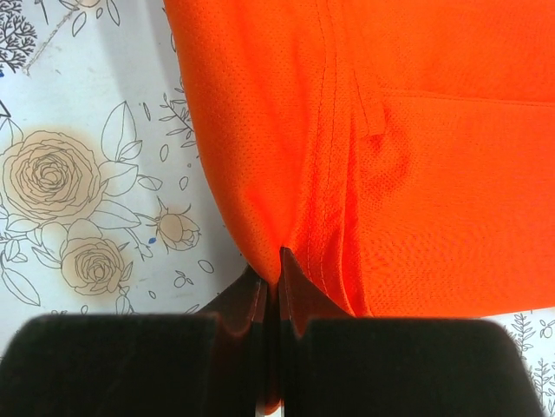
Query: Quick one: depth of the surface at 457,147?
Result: Estimated at 16.5 cm.
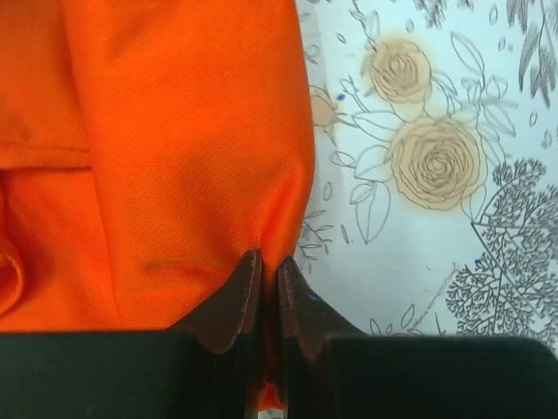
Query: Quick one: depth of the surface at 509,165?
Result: Estimated at 16.6 cm.
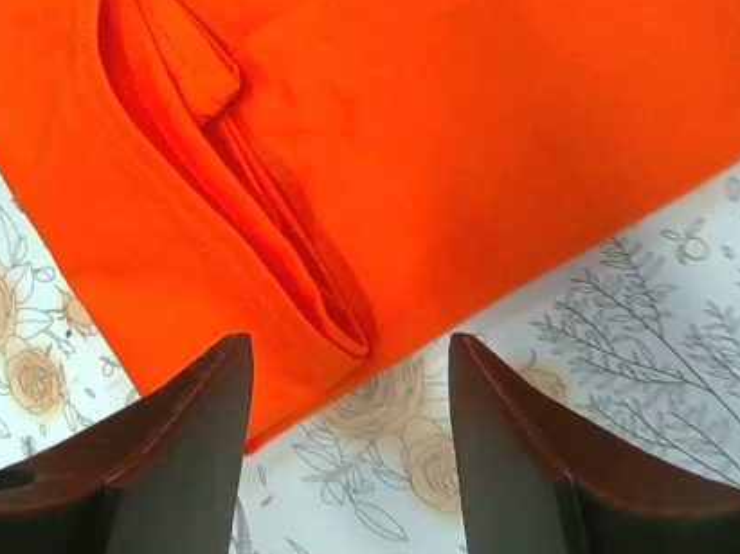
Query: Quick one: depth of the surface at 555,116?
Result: Estimated at 20.8 cm.
